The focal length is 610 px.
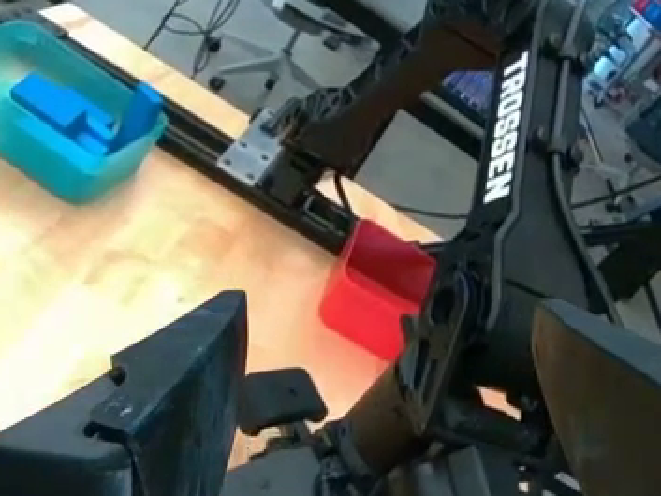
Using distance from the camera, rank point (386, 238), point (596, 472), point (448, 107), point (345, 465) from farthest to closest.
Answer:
point (448, 107) > point (386, 238) > point (345, 465) > point (596, 472)

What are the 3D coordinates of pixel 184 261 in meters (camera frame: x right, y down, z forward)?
(-0.143, 0.012, 0.599)

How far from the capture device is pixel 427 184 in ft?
9.488

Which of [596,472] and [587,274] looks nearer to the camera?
[596,472]

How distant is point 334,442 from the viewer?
1.171ft

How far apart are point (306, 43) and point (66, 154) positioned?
2.871 meters

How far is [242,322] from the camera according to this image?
99 mm

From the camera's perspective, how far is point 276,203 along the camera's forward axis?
2.358ft

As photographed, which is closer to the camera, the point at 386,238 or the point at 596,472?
the point at 596,472

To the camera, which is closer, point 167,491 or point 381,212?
point 167,491

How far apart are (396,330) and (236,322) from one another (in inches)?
21.10

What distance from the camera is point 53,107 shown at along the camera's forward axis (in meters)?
0.560

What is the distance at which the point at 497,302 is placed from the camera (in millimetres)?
270

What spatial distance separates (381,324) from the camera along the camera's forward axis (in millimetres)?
618

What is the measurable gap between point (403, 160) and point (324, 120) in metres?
2.391

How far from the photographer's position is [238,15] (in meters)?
3.042

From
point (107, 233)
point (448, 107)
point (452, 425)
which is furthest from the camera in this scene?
point (448, 107)

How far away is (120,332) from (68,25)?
0.478 metres

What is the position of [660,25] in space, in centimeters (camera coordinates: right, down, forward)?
(242.3, -163.8, 431.4)

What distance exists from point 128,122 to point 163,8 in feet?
8.971

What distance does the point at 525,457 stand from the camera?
0.960 ft

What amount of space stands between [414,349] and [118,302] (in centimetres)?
31.6

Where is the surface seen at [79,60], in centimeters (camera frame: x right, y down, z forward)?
(-26.5, -19.8, 63.7)
